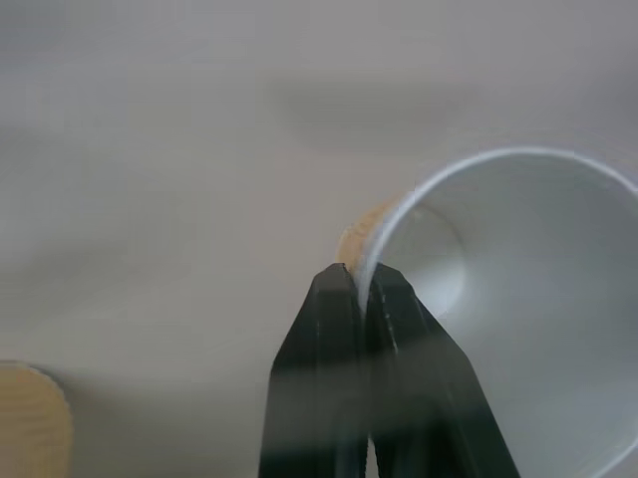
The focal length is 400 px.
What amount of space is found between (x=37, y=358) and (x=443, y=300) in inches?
6.24

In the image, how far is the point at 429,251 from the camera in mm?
149

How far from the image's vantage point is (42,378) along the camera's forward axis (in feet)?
0.481

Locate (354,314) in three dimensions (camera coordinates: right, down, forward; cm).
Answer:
(0.7, 1.4, 7.0)

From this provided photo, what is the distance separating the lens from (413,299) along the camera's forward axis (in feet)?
0.237

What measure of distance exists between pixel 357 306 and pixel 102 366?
5.33 inches

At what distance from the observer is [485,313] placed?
0.137 metres

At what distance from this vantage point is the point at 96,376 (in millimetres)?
160

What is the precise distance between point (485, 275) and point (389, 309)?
8.7 cm

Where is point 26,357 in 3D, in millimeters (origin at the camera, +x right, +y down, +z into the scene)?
(-111, 46, 150)

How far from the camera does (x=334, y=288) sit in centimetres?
7.5

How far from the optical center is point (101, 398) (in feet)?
0.527

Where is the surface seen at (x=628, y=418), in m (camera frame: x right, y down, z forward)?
(0.068, 0.039, 0.084)

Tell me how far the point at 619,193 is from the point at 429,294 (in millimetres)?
79

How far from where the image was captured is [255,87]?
7.37 inches

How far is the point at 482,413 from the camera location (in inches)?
2.38
